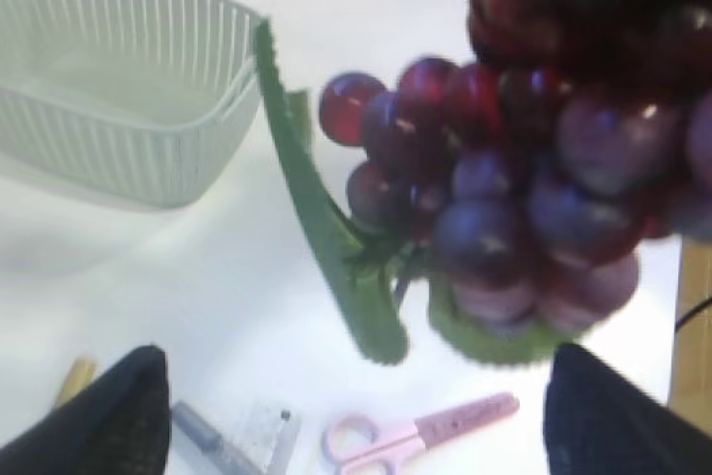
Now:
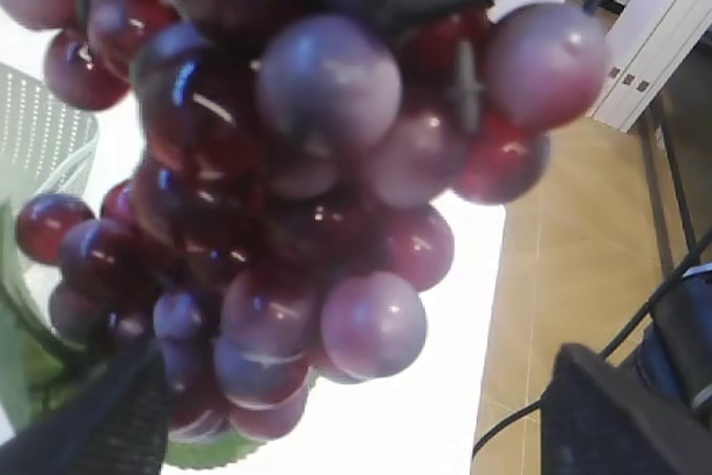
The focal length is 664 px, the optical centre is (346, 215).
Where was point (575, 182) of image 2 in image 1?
out of view
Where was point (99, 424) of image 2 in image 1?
on the gripper
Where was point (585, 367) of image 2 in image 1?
on the gripper
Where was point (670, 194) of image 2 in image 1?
out of view
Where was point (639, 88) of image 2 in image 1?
out of view
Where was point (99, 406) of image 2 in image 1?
on the gripper
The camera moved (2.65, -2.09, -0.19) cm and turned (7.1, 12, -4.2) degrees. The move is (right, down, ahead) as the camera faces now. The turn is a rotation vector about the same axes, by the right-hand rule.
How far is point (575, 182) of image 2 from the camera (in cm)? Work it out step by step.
Match in image 1: out of view, so can't triangulate
Estimated depth ≈ 232.4 cm
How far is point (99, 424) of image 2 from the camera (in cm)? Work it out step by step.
Match in image 1: it moves with the camera, so can't triangulate
Estimated depth ≈ 9.1 cm
